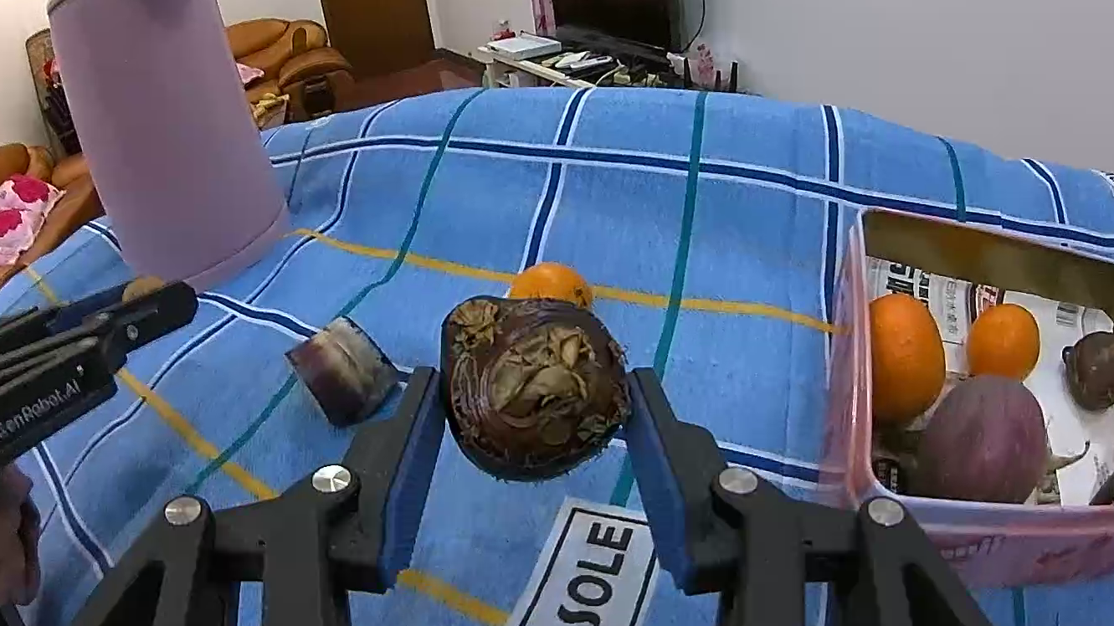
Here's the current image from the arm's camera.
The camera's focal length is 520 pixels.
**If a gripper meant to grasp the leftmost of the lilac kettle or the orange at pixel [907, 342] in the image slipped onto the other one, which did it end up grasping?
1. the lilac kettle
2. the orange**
2.

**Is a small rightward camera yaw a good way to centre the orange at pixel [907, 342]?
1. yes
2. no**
1.

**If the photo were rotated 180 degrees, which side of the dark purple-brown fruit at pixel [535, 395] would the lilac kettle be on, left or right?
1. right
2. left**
1.

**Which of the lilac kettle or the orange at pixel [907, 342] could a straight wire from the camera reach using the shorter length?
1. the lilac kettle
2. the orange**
2.

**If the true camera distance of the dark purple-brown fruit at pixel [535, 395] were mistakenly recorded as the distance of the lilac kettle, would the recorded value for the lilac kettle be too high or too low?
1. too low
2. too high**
1.

